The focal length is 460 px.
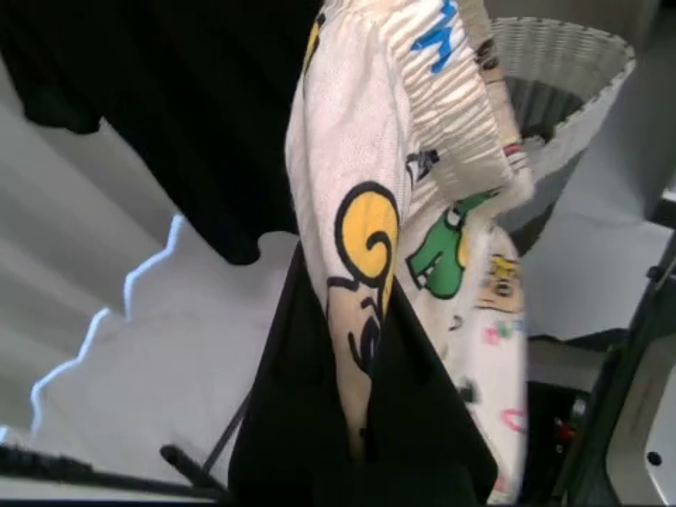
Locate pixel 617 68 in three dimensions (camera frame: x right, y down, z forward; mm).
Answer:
(492, -328, 853)

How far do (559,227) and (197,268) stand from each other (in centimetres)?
99.7

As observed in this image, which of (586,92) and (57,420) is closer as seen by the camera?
(586,92)

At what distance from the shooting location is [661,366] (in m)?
0.312

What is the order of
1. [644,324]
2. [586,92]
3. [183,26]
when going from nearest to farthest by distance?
[644,324]
[183,26]
[586,92]

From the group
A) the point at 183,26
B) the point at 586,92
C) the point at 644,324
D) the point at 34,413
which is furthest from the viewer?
the point at 34,413

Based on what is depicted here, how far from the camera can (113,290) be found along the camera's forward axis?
1.295 metres

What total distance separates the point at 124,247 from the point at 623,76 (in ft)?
4.044

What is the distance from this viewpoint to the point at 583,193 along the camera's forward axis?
118.8cm

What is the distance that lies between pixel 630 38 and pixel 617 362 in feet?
4.265

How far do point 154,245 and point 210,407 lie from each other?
531mm

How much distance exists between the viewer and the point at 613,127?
4.134 ft

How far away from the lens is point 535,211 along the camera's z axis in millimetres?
1008

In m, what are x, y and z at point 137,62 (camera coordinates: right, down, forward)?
(-0.263, -0.251, 0.576)

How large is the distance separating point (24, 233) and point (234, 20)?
805mm

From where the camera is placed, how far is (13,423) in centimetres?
116.6

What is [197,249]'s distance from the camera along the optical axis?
55.68 inches

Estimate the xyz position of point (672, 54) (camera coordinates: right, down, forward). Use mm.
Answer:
(905, -543, 1328)

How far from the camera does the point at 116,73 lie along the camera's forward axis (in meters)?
0.580

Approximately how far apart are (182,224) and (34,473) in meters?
0.975

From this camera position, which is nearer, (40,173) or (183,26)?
(183,26)

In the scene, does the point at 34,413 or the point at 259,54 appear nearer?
the point at 259,54

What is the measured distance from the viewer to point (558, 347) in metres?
0.803
